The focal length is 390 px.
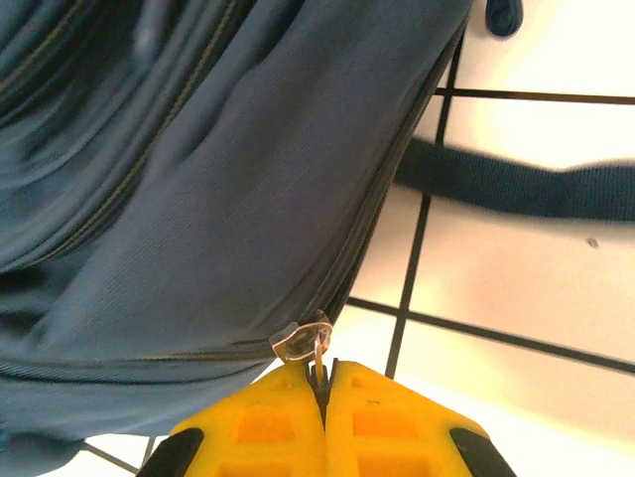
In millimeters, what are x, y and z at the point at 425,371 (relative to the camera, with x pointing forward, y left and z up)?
(151, -42, -50)

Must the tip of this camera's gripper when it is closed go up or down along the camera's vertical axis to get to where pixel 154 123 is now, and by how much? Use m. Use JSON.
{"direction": "up", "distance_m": 0.058}

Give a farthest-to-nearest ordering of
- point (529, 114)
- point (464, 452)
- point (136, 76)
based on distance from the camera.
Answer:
point (529, 114) > point (136, 76) > point (464, 452)

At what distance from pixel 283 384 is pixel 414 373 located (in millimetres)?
88

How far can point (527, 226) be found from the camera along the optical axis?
0.496 ft

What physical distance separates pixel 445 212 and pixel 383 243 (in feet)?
0.094

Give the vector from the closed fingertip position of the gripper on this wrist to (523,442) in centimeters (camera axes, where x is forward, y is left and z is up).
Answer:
(4.3, -7.0, -3.6)

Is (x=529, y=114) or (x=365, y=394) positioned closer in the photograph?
(x=365, y=394)

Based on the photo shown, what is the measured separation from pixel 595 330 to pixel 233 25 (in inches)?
5.86

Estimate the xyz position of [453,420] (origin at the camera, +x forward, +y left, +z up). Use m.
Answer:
(0.065, -0.023, -0.030)

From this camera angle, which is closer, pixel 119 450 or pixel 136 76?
pixel 136 76

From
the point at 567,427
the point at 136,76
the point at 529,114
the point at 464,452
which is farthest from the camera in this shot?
the point at 529,114

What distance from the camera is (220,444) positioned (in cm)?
6.0

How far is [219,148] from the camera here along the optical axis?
0.072 meters

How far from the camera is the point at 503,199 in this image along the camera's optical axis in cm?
15.6

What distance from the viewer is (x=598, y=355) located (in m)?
0.135

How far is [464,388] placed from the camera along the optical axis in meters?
0.146

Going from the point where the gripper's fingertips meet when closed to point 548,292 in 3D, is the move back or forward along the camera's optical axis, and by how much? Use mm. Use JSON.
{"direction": "forward", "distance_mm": 51}

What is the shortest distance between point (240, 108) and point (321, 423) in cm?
5.7

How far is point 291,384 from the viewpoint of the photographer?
0.079 m

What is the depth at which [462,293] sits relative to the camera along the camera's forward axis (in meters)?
0.153

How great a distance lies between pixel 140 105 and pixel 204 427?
0.062m

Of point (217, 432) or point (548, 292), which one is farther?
point (548, 292)

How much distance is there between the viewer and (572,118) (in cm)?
15.5

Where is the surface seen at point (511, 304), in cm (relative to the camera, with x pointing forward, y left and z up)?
(14.7, -7.3, -2.3)

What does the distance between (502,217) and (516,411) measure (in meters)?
0.072

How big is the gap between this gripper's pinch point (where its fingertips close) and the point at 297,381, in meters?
0.016
